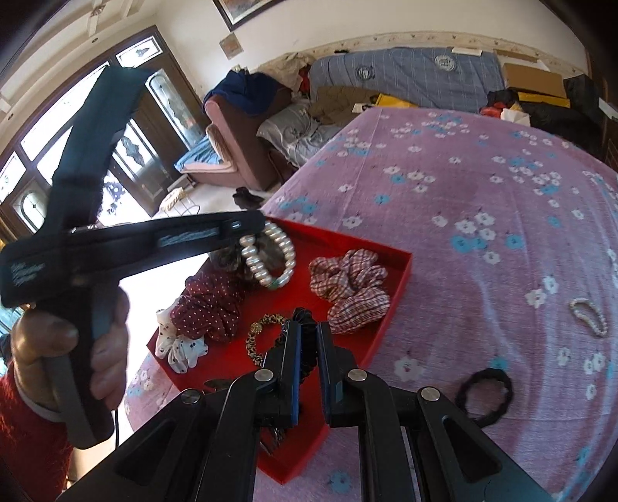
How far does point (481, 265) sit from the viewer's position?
8.06 inches

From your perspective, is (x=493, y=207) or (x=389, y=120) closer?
(x=493, y=207)

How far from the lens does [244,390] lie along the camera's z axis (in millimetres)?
70

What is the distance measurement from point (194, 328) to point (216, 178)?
7.760ft

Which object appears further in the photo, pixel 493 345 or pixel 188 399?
pixel 493 345

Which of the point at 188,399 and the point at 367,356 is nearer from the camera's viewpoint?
the point at 188,399

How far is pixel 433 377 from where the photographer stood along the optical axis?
166 mm

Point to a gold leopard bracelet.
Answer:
(259, 335)

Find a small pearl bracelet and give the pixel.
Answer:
(588, 310)

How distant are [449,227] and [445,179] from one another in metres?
0.102

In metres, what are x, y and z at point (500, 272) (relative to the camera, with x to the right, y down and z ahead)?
(0.209, 0.006, 0.190)

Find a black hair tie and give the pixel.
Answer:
(484, 393)

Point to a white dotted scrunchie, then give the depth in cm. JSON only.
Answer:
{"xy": [178, 348], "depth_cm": 22.9}

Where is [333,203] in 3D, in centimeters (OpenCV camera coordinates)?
(4.2, -9.3, 33.9)

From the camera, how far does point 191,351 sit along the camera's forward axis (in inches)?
9.10

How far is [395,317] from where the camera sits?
0.699 feet

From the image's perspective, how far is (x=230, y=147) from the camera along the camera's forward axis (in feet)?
5.218

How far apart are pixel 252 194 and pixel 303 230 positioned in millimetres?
1707

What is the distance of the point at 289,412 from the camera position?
0.214 ft

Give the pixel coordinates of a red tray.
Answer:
(401, 278)

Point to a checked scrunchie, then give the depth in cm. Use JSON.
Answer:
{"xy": [351, 282], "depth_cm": 21.7}

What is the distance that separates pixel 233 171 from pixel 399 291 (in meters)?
1.989

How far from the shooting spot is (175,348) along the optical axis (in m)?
0.227
